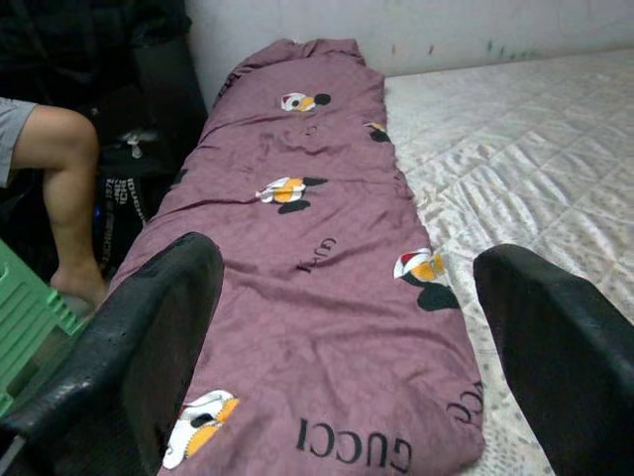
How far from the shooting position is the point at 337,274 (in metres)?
0.550

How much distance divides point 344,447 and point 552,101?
100.3cm

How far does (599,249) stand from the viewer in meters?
0.544

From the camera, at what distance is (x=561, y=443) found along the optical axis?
7.1cm

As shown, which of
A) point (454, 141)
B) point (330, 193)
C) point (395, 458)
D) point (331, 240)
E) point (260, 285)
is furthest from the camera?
point (454, 141)

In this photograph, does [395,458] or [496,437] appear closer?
[395,458]

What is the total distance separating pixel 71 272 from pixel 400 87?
107.0 cm

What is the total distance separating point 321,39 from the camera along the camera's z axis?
1296 millimetres

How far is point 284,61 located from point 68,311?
37.44 inches

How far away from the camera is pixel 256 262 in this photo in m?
0.584

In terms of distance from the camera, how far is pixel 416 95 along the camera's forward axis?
1157 millimetres

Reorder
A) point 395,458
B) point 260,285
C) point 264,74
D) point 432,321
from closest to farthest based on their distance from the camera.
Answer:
point 395,458
point 432,321
point 260,285
point 264,74

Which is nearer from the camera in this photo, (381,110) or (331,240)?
(331,240)

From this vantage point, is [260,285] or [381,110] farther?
[381,110]

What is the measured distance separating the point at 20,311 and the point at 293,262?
0.764 meters

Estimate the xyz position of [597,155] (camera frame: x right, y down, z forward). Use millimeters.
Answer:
(520, -149, 747)

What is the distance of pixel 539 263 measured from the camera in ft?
0.277

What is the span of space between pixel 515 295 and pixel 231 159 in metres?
0.879

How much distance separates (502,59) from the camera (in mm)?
1325

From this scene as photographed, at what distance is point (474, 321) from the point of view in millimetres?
481

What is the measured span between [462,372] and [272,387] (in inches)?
7.70

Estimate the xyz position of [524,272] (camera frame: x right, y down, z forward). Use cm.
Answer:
(4.2, 0.8, 8.2)

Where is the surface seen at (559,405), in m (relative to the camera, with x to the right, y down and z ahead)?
(0.043, 0.030, 0.071)
